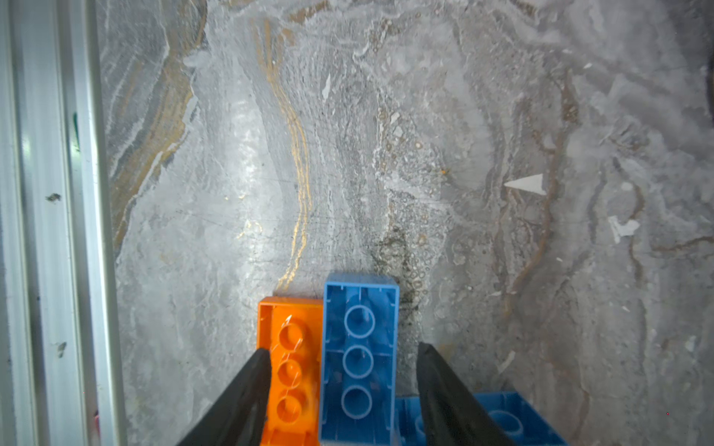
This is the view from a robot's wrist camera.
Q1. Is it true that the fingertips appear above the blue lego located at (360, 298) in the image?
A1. no

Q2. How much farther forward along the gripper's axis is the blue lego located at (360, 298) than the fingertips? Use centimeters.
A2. ~2.0 cm

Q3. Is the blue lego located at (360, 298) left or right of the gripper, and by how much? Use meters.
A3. 0.010 m right

